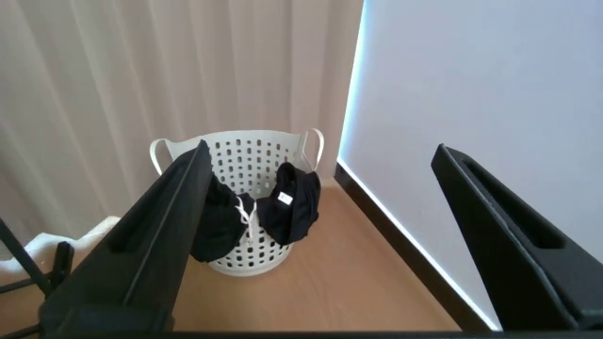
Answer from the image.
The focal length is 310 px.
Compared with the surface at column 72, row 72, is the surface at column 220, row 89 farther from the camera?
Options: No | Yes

Yes

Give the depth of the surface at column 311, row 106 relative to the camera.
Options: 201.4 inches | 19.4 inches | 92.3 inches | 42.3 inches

42.3 inches

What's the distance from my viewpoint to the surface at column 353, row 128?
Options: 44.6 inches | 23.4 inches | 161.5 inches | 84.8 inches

44.6 inches

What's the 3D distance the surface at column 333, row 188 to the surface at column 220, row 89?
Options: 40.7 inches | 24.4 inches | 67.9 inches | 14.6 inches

24.4 inches

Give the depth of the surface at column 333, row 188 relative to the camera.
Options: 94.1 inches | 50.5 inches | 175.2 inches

50.5 inches

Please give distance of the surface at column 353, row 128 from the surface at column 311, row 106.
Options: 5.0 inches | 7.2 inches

7.2 inches

